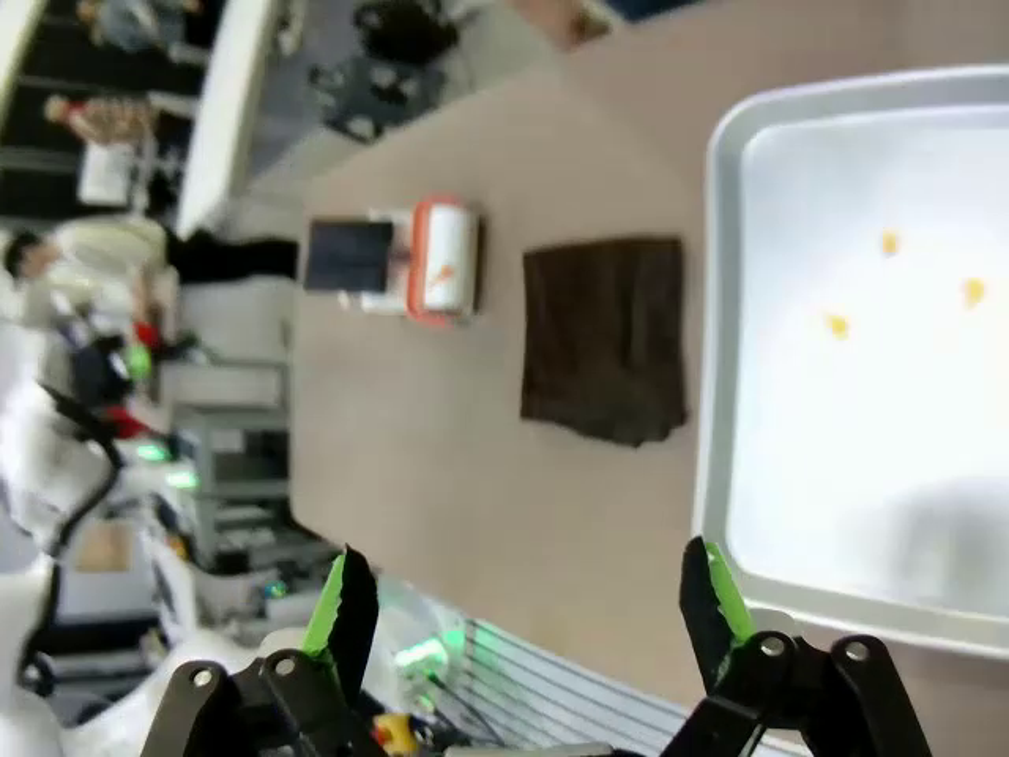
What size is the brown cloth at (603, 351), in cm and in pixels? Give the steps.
True size ≈ 16.4 cm
Opposite edges: (603, 242), (603, 439)
Size in the image = 439 − 242 = 197 px
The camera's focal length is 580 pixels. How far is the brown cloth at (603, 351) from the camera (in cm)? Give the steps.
Depth = focal length × true size / size in the image = 580 × 16.4 / 197 = 48.3 cm
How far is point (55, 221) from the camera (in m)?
3.969
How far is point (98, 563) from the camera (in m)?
2.403
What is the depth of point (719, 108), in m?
0.393
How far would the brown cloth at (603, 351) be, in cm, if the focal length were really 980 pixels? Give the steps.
Depth = focal length × true size / size in the image = 980 × 16.4 / 197 = 81.6 cm
